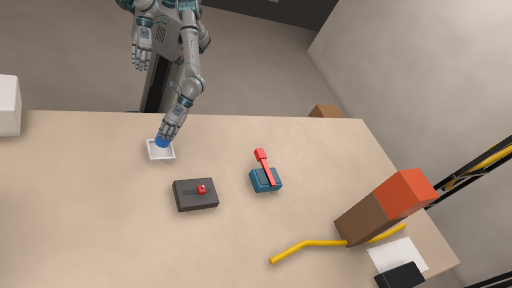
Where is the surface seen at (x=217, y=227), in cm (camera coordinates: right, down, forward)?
(-15.7, 34.0, 126.1)

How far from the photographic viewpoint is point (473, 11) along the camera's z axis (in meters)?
2.683

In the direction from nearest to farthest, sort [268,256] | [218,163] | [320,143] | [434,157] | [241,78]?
[268,256] → [218,163] → [320,143] → [434,157] → [241,78]

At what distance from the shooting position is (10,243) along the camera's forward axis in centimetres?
94.2

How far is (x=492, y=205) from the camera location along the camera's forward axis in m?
2.600

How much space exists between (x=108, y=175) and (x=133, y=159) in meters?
0.123

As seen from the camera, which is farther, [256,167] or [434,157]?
[434,157]

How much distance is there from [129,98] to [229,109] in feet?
2.955

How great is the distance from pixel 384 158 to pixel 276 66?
7.104ft

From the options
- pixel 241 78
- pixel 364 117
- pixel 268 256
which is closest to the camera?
pixel 268 256

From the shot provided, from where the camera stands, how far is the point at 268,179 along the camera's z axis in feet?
4.752

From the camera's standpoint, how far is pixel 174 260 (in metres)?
1.110

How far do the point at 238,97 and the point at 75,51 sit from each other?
1.490 m

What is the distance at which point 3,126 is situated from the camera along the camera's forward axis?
3.586 feet

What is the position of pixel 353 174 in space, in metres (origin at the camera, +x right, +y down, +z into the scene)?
(0.580, 0.181, 1.844)

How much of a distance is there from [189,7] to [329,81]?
316.5cm

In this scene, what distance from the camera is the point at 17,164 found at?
109.4 centimetres

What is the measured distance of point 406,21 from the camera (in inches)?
126.09

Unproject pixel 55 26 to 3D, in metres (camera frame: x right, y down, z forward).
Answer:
(-1.764, -1.034, 2.727)

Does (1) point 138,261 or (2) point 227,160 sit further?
(2) point 227,160

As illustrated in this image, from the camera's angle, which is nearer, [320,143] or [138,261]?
[138,261]

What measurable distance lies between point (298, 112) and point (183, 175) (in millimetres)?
2288

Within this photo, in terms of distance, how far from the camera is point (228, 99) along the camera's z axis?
308.0 cm
